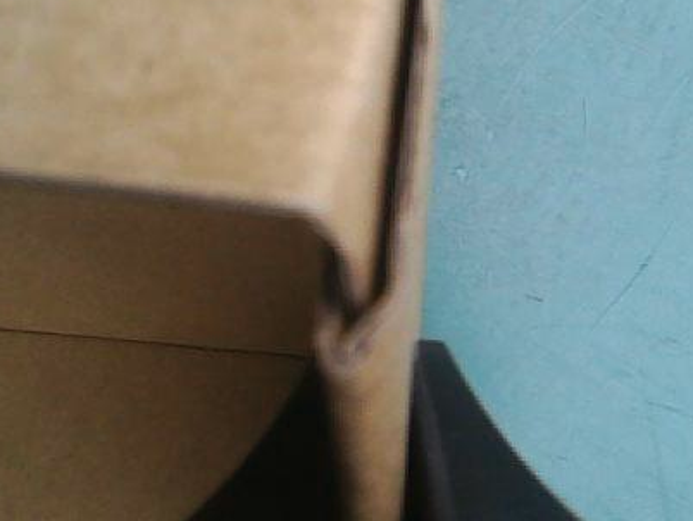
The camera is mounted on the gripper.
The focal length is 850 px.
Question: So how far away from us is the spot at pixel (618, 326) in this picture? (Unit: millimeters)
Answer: 280 mm

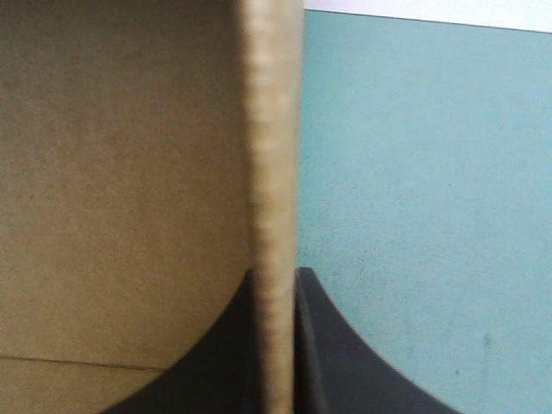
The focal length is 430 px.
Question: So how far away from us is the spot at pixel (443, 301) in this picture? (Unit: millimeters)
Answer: 378 mm

